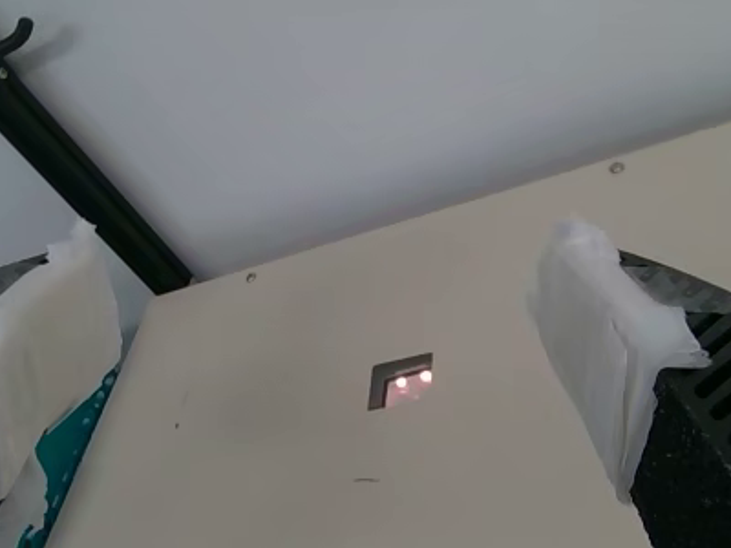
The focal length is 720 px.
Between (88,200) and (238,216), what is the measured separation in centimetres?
18.1

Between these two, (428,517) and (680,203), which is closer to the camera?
(428,517)

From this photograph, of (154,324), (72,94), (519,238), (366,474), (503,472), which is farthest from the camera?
(154,324)

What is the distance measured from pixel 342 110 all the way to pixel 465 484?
423 millimetres

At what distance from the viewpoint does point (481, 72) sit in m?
0.732

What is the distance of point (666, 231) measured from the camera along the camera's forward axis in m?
0.630

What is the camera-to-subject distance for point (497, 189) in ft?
2.725

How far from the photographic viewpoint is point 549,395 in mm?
578

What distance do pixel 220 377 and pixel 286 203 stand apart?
232mm

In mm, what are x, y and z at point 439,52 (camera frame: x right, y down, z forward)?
(75, -224, 723)

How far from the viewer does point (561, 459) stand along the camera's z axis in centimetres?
53.4

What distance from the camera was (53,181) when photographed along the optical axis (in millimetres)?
846

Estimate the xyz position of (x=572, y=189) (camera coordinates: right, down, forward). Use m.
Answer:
(0.209, -0.086, 0.722)

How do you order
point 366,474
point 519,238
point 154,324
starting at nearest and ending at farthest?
point 366,474 < point 519,238 < point 154,324

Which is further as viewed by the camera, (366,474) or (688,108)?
(688,108)

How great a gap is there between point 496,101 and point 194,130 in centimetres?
34.2

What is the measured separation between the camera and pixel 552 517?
1.667ft

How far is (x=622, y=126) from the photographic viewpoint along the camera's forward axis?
756 millimetres

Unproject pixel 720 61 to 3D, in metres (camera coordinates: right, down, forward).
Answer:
(0.347, -0.208, 0.694)

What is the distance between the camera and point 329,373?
0.711m

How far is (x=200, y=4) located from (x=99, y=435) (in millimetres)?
485

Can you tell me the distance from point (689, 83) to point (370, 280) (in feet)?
1.252

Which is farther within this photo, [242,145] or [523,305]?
[242,145]
